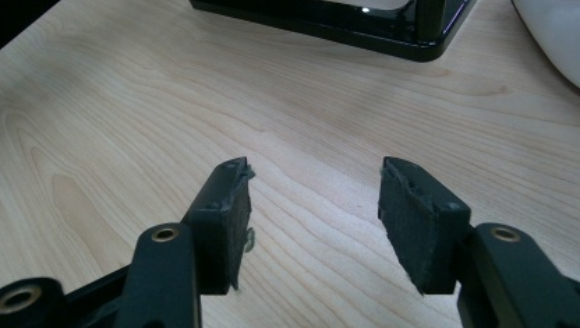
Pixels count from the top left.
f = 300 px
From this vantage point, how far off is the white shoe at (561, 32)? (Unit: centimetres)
15.7 cm
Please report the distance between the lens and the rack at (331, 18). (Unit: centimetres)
23.6 cm
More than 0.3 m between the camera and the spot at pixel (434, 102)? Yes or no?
no
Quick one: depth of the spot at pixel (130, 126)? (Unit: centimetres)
26.3 cm
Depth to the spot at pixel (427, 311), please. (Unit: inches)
5.4 in
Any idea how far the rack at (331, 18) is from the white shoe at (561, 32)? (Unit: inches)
5.6 in
